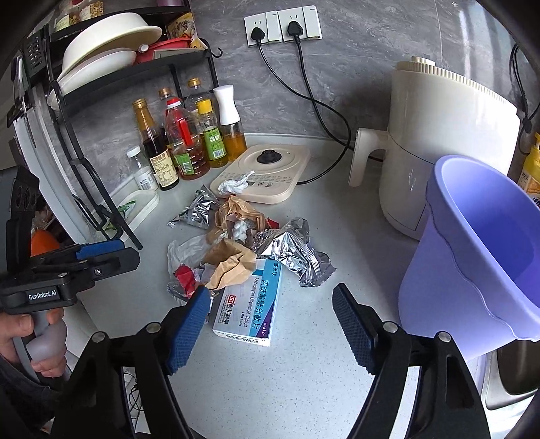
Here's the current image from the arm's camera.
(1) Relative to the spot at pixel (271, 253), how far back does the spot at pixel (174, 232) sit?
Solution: 115mm
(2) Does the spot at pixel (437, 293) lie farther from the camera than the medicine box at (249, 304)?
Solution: no
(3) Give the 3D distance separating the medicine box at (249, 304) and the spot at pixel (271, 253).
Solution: 63mm
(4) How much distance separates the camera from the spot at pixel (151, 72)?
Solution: 381mm
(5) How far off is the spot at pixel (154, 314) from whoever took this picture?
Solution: 241mm
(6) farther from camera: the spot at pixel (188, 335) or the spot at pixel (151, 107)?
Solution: the spot at pixel (151, 107)
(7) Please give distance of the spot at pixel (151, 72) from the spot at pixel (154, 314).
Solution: 609mm
